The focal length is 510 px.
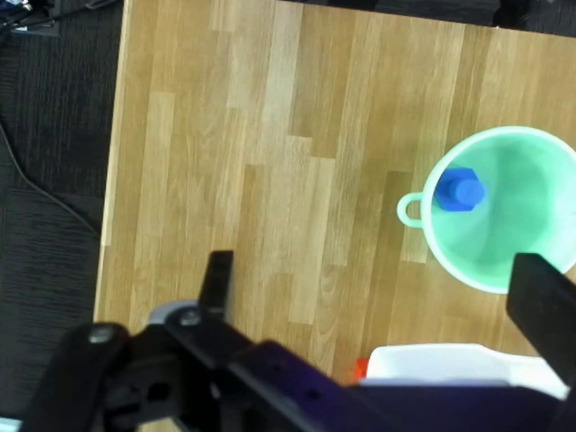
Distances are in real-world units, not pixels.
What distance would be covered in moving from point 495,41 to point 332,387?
51.1cm

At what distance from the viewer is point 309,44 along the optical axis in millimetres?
519

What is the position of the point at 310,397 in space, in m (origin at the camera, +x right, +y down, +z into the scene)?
(0.004, 0.030, 0.084)

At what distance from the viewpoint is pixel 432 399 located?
0.093 metres

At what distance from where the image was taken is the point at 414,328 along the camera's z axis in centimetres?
56.2

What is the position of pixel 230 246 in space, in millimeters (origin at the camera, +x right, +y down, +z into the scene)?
(-62, 33, 550)

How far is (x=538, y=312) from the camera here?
0.479ft

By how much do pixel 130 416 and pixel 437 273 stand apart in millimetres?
482

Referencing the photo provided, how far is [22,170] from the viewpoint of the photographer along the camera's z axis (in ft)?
4.265

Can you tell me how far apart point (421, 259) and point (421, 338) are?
0.090 meters

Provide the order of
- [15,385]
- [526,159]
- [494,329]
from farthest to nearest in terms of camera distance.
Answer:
1. [15,385]
2. [494,329]
3. [526,159]

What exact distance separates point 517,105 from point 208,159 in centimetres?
32.3

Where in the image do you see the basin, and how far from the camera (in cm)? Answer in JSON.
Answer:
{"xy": [530, 212], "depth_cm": 52.5}

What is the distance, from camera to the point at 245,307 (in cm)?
56.1

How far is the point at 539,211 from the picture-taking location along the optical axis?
0.522m

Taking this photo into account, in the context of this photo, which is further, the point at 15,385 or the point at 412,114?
the point at 15,385

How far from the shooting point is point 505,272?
1.699 feet

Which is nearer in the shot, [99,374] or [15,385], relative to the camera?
[99,374]
